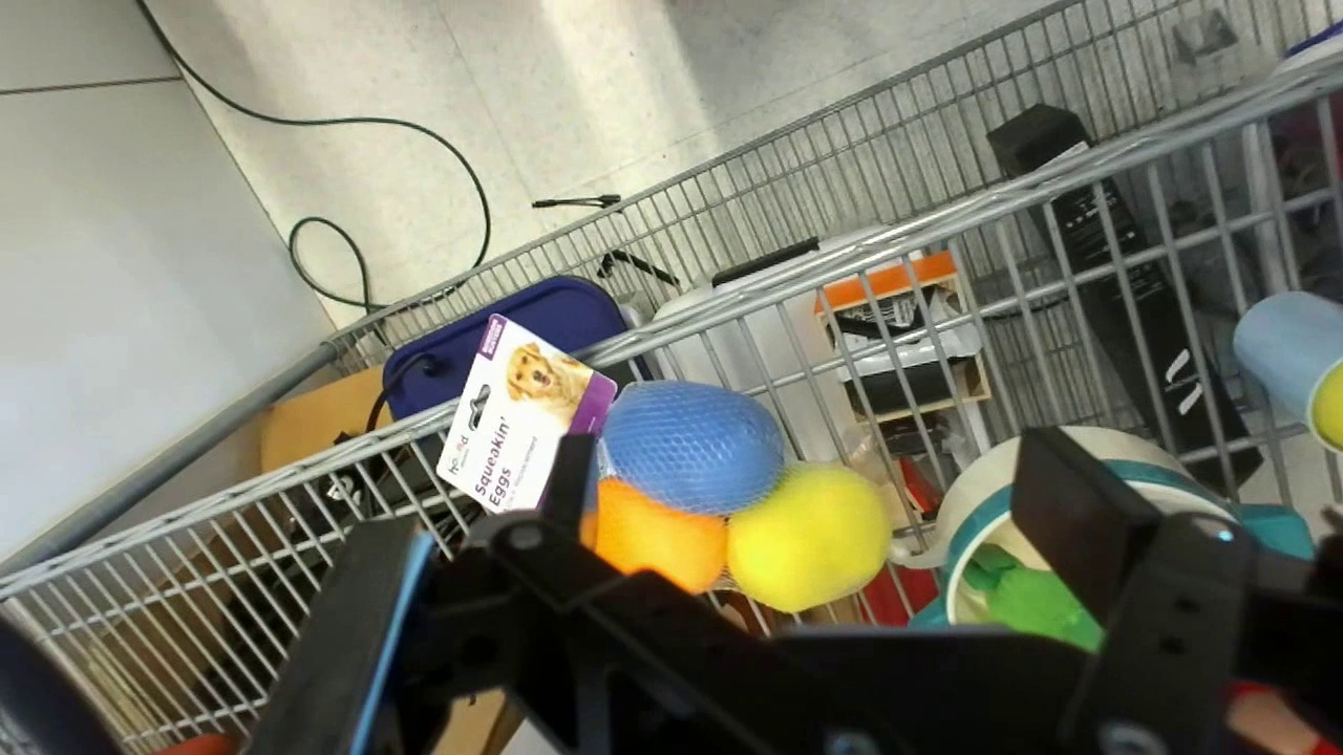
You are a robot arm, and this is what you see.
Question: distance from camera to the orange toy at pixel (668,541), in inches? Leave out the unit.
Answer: 14.1

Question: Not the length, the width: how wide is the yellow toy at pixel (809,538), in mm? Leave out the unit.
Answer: 78

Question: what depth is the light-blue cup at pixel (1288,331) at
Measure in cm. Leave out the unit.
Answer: 29.6

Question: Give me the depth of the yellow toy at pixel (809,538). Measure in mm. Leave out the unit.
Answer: 346

